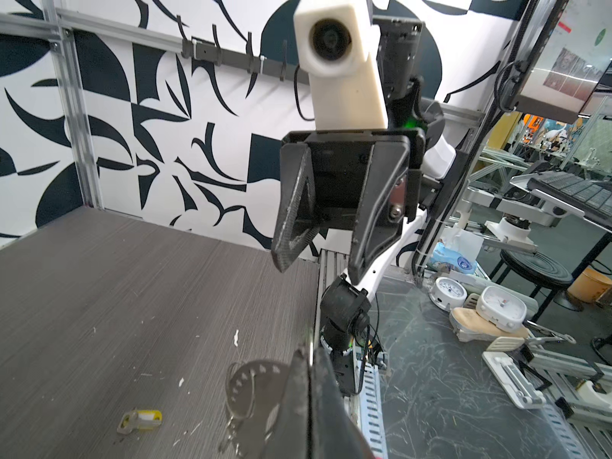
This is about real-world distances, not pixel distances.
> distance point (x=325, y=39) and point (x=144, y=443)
approximately 19.1 inches
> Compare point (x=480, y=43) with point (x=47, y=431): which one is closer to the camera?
point (x=47, y=431)
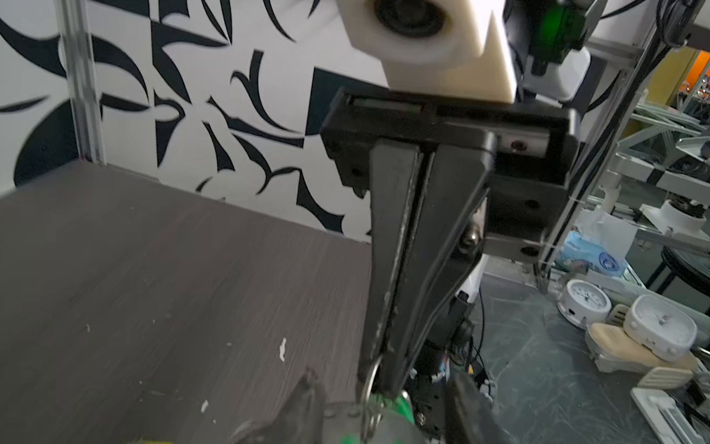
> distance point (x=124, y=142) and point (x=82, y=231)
approximately 10.9 inches
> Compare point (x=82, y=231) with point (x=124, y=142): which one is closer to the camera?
point (x=82, y=231)
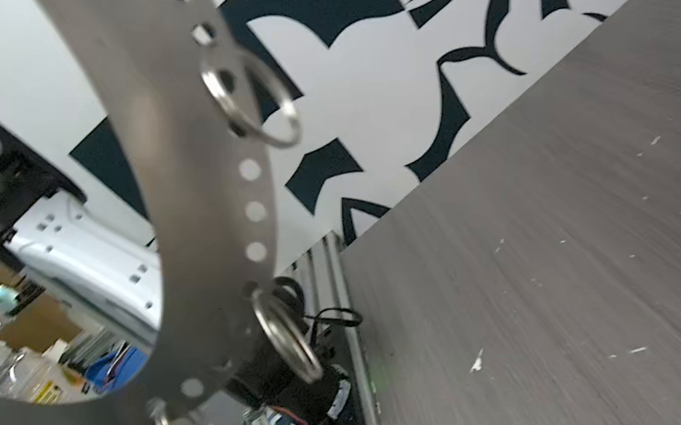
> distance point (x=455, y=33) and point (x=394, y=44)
approximately 3.3 inches
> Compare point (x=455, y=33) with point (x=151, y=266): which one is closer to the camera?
point (x=151, y=266)
